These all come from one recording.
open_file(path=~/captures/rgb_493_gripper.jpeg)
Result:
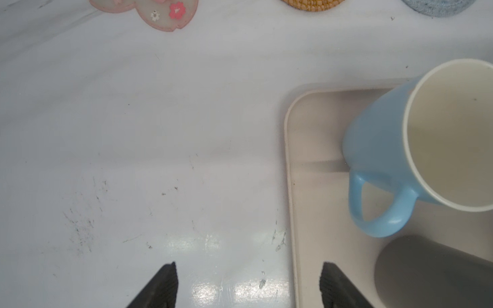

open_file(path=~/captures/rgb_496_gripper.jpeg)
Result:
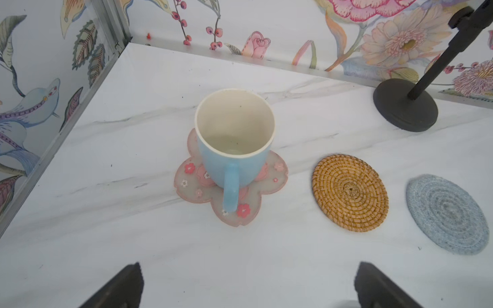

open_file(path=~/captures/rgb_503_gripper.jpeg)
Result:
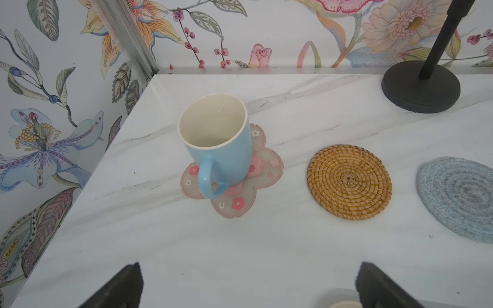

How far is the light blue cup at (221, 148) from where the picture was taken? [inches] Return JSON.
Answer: {"answer_in": 9.5}
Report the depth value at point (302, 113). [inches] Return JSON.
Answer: {"answer_in": 15.4}
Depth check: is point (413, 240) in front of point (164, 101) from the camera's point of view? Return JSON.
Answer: {"answer": true}
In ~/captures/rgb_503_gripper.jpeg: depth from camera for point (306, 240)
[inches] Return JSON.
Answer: {"answer_in": 10.9}
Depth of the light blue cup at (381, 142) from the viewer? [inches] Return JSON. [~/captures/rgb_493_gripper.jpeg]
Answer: {"answer_in": 5.8}
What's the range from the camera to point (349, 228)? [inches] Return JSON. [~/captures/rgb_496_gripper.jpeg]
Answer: {"answer_in": 11.3}
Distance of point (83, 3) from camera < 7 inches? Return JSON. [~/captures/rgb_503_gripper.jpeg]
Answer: {"answer": false}
